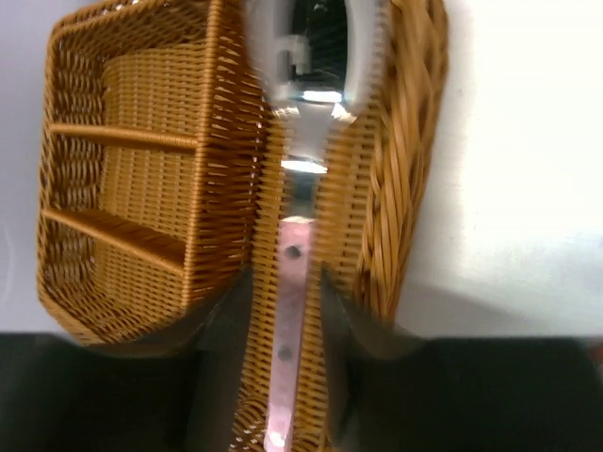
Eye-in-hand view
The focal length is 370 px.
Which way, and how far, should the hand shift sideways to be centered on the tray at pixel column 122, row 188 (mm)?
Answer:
From here, 184 mm left.
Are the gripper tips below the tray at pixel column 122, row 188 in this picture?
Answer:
Yes.
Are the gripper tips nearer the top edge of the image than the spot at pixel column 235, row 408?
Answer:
Yes.
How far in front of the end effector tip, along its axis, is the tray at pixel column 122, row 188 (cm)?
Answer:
Approx. 19.7 cm.
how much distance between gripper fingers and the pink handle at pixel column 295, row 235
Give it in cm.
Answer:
Around 2.3 cm to the pink handle at pixel column 295, row 235.
